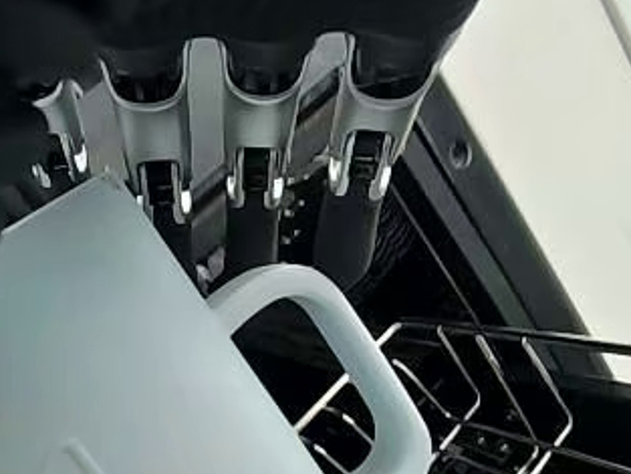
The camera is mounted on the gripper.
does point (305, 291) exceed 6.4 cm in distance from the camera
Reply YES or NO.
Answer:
YES
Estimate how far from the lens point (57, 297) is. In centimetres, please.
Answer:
around 10.0 cm
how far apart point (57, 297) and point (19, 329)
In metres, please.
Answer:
around 0.008 m
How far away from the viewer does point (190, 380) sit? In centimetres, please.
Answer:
around 10.9 cm
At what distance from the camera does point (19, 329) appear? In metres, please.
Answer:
around 0.096 m
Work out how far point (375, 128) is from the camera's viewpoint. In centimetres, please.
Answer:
around 14.0 cm
